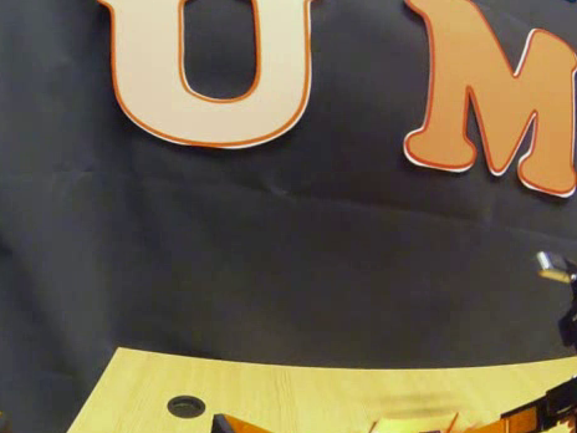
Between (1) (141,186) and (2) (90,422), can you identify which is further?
(1) (141,186)

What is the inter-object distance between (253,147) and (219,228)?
0.147 metres

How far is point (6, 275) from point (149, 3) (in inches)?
21.33

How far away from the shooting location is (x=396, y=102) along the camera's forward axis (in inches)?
21.97

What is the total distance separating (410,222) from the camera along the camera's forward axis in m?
0.610

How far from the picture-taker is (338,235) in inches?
24.06

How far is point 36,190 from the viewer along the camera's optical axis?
1.642 ft

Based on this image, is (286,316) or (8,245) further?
(286,316)

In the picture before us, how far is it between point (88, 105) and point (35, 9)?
0.206m

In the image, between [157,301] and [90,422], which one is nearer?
[90,422]

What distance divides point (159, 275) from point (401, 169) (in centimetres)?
42.4

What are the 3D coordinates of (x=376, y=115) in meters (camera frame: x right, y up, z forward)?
(0.139, 0.162, 0.560)

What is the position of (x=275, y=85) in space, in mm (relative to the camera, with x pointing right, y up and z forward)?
(-5, 206, 540)

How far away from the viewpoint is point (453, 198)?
0.604 metres

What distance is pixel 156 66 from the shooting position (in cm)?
52.4

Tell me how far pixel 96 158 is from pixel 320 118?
0.336 meters

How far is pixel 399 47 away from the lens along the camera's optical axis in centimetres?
54.2

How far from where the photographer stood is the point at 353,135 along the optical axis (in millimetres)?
567

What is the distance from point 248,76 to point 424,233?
1.219 ft

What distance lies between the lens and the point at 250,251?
0.612 metres

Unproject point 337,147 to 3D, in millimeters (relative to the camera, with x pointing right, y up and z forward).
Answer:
(77, 110, 572)
